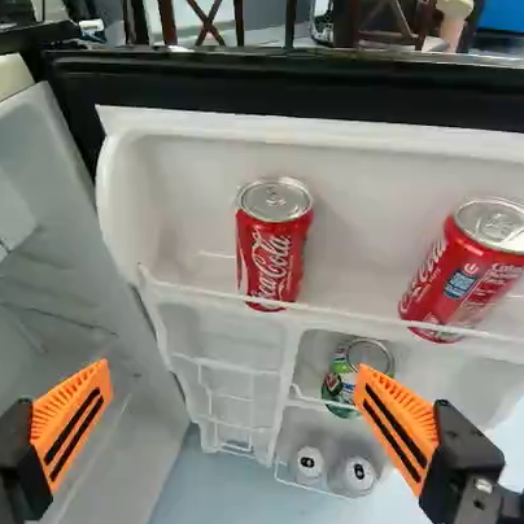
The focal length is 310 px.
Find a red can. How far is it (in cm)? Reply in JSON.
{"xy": [493, 238], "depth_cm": 18.4}
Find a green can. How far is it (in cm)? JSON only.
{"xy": [356, 350], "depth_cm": 34.2}
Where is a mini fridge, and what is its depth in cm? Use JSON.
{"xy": [18, 227], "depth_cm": 33.3}
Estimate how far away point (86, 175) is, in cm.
28.2
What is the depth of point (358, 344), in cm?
34.5
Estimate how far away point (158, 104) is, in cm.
21.4
